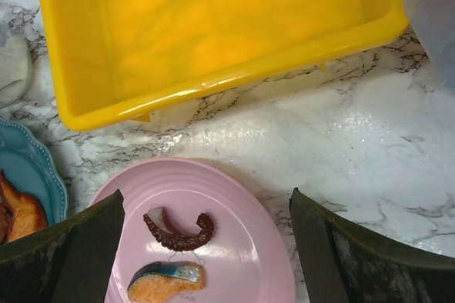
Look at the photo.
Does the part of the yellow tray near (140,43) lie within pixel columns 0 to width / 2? Yes.
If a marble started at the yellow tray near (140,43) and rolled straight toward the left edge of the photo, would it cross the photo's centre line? No.
